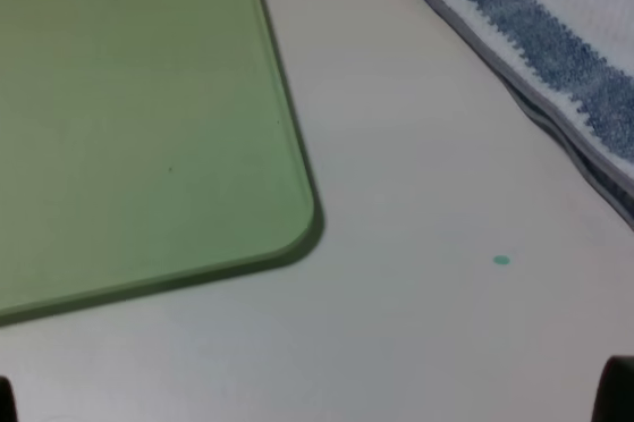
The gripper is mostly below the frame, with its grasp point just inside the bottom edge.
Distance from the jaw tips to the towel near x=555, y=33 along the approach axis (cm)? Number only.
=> 39.5
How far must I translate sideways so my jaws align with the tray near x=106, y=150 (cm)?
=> 11.3 to the left
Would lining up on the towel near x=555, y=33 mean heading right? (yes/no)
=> yes
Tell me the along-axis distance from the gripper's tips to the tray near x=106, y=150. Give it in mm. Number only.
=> 337
